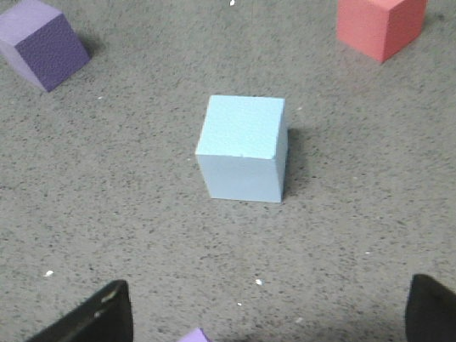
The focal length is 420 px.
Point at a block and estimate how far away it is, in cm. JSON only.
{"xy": [242, 145], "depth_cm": 30.2}
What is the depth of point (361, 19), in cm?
40.1
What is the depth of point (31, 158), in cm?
39.4
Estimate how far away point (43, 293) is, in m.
0.321
